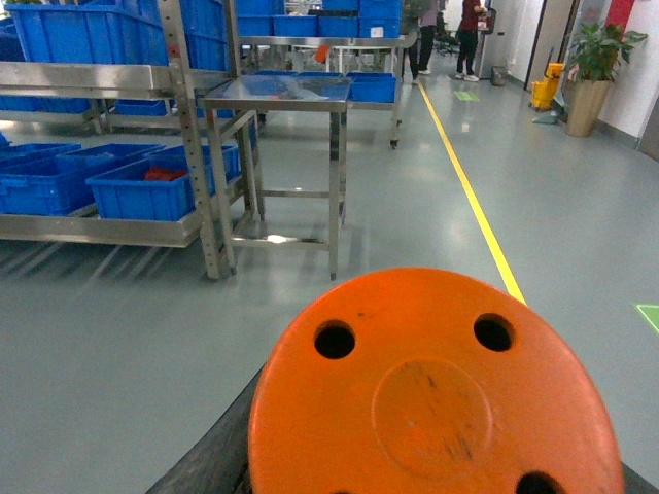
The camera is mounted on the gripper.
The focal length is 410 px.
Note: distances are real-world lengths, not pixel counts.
Euclidean the point at 488,463–the point at 569,418:
0.017 m
camera depth of the point at 330,372:
0.079 m
viewer distance to the point at 491,428:
0.071 m
